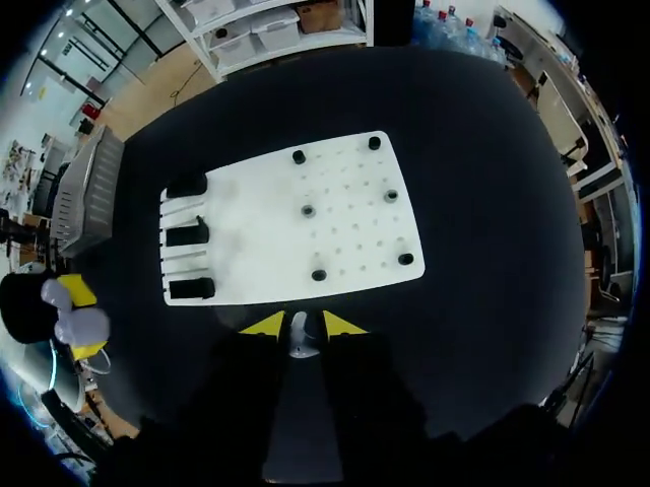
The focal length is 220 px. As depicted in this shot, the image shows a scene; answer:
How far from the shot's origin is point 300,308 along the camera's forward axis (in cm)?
19.9

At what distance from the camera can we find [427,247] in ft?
0.615

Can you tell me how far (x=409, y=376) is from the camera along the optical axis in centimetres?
17.0

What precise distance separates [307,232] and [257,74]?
27.0 cm

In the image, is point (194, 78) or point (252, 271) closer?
point (252, 271)

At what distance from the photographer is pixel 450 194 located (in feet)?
0.623

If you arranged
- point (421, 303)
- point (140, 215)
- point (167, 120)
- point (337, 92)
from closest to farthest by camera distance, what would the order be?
1. point (421, 303)
2. point (337, 92)
3. point (140, 215)
4. point (167, 120)

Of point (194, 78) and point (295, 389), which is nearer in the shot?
point (295, 389)

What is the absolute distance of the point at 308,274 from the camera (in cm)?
19.8

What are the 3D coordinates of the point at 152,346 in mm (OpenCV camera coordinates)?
(-236, 163, 222)

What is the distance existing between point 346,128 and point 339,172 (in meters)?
0.061

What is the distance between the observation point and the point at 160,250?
22.9 cm

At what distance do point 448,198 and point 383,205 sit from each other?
0.076 metres

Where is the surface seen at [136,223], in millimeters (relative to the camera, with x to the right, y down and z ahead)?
(-275, -21, 254)

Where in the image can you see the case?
[77, 325]

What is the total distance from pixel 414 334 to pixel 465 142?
8.99 inches

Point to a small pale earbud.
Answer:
(297,338)

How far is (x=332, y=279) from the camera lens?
0.635 feet

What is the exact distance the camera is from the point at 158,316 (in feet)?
0.738
